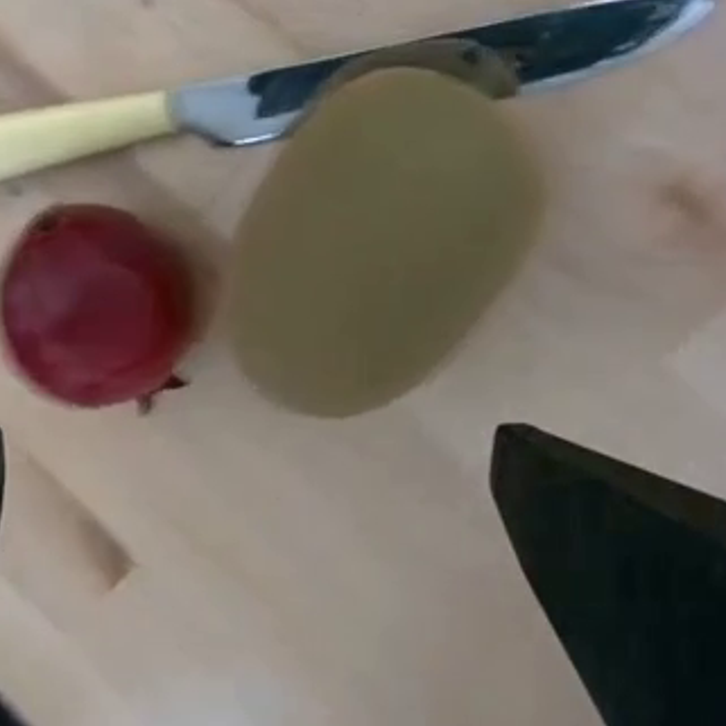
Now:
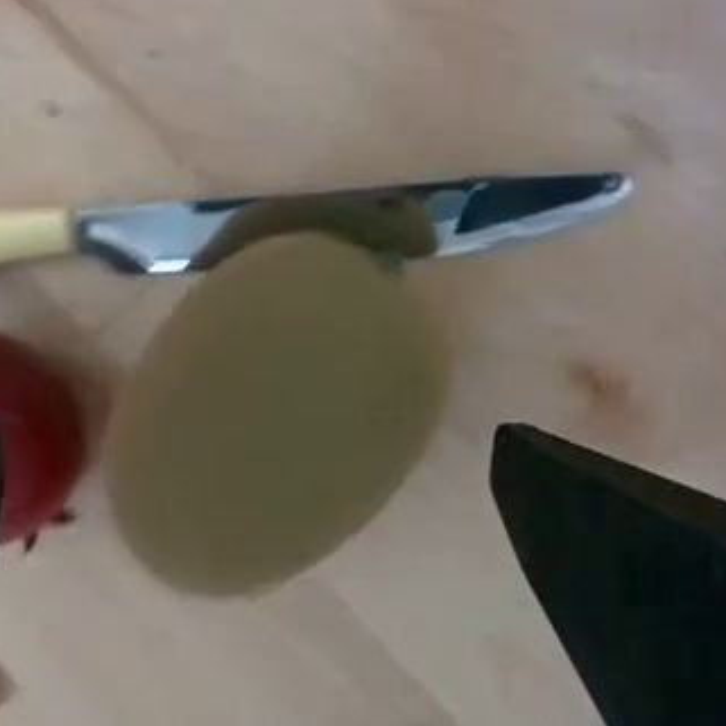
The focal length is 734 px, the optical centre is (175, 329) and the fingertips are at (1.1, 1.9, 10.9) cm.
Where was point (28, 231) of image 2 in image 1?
[132, 115]
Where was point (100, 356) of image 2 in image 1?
[206, 229]
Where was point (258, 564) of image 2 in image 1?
[359, 387]
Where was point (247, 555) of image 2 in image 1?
[350, 381]
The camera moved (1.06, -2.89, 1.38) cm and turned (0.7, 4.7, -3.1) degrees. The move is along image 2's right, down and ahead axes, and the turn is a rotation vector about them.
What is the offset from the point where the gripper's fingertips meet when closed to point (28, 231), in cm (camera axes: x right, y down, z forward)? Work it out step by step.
Same point in image 1: (132, 115)
Lens distortion: small
With the camera's turn undone = (132, 115) rotated by (-0.7, -4.7, 3.1) degrees = (83, 119)
Parallax in y = 119 - 231 = -112 px
Pixels from centre = 119 - 329 = -210 px
Depth = (focal length * move down - pixels from centre * move ahead) / parallax = (734 * (-2.89) - (-210) * 1.38) / (-112) = (-2121.26 - (-289.8)) / (-112) = -1831.46 / (-112) = 16.4 cm
Right of the camera = (x - centre x) * depth / focal length = (28 - 175) * 16.4 / 734 = -3.3 cm
Down from the camera = (y - centre y) * depth / focal length = (231 - 329) * 16.4 / 734 = -2.2 cm
From the fingertips = (right, down, depth) - fingertips = (-3.3, -2.2, 16.4) - (1.1, 1.9, 10.9) = (-4.4, -4.1, 5.5) cm
Between the fingers? no
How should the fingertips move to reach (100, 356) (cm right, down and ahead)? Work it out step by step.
Same point in image 1: (206, 229)
Lens distortion: small
With the camera's turn undone = (206, 229) rotated by (-0.7, -4.7, 3.1) degrees = (151, 238)
Parallax in y = 238 - 356 = -118 px
Pixels from centre = 238 - 329 = -91 px
Depth = (focal length * move down - pixels from centre * move ahead) / parallax = (734 * (-2.89) - (-91) * 1.38) / (-118) = (-2121.26 - (-125.58)) / (-118) = -1995.68 / (-118) = 16.9 cm
Right of the camera = (x - centre x) * depth / focal length = (100 - 175) * 16.9 / 734 = -1.7 cm
Down from the camera = (y - centre y) * depth / focal length = (356 - 329) * 16.9 / 734 = 0.6 cm
From the fingertips = (right, down, depth) - fingertips = (-1.7, 0.6, 16.9) - (1.1, 1.9, 10.9) = (-2.8, -1.3, 6.0) cm
Between the fingers? no
